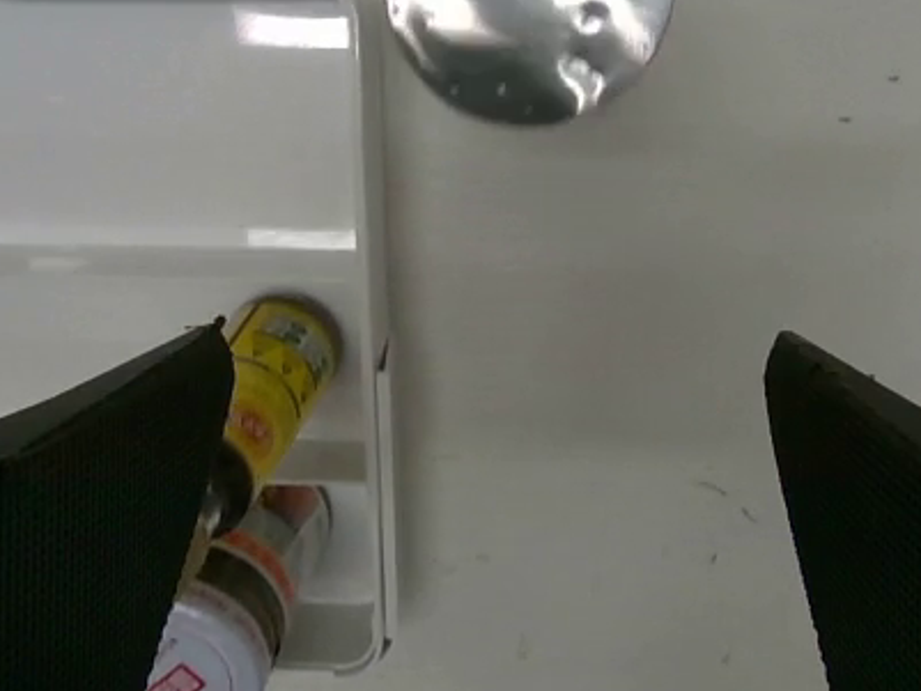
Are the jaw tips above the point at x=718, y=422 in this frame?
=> yes
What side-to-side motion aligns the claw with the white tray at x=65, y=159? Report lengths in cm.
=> left by 16.7
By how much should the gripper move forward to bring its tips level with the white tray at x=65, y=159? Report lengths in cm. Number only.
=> 15.1
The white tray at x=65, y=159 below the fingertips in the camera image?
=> no
